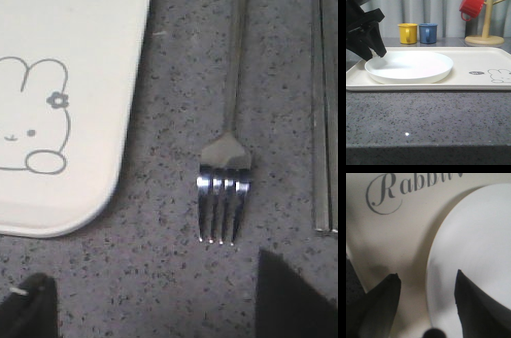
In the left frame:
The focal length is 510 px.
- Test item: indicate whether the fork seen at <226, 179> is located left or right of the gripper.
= right
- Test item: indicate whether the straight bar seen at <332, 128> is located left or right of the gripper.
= right
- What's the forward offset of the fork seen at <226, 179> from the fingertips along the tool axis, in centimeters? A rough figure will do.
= 12
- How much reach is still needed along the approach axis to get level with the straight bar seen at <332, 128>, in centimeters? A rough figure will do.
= 15
